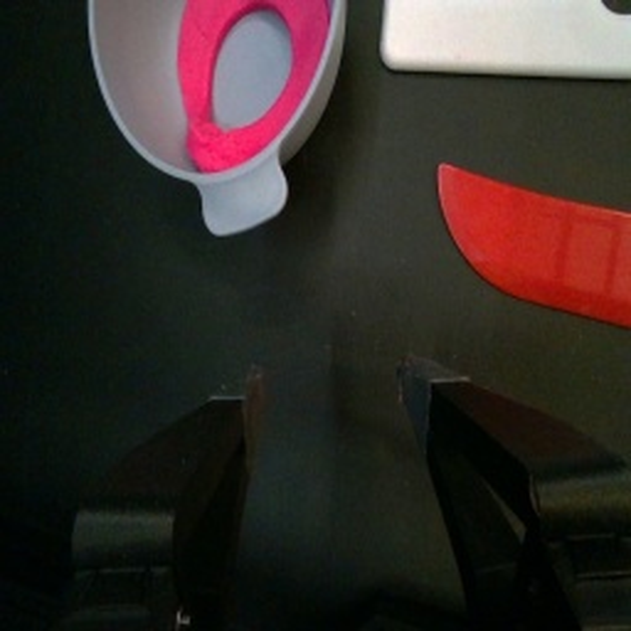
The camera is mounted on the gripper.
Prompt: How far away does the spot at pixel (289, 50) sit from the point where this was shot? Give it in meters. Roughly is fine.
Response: around 0.21 m

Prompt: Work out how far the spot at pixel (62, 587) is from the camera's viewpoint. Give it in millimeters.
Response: around 265 mm

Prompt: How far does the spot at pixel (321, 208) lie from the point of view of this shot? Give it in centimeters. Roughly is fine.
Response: around 22 cm

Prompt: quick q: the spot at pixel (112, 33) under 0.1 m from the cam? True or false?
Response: false

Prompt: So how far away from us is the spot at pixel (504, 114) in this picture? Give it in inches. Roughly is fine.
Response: around 8 in

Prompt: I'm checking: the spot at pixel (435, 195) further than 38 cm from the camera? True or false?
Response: false

